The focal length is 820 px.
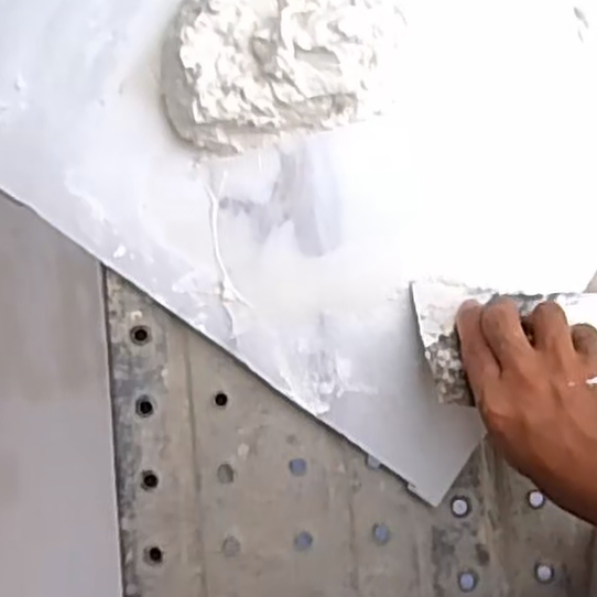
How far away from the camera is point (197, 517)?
2.047 feet

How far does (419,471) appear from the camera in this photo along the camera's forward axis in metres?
0.592

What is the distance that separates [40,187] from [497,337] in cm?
34.8

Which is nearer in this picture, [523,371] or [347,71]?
[523,371]

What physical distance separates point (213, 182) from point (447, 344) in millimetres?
206

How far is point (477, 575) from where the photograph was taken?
0.605m

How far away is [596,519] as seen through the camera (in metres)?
0.488

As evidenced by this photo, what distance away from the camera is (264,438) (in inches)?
24.27

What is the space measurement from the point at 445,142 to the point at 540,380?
0.198m

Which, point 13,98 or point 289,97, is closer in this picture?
point 289,97

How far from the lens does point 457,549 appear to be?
60.5 cm

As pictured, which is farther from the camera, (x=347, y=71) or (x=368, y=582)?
(x=368, y=582)

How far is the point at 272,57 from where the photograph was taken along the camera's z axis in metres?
0.530

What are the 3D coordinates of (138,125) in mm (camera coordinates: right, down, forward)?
(-117, -128, 602)

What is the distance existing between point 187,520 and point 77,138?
292mm

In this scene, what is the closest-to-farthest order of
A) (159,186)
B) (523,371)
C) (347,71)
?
(523,371)
(347,71)
(159,186)

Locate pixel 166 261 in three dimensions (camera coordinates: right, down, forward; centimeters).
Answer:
(-9.5, -2.8, 60.3)

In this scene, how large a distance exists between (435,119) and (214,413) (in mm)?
272

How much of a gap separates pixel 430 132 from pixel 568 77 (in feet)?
0.373

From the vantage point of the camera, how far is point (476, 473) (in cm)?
60.8

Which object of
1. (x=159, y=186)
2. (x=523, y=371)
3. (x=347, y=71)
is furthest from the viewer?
(x=159, y=186)

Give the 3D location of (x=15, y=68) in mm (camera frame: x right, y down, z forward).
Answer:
(-210, -172, 613)

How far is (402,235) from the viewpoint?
59.1cm
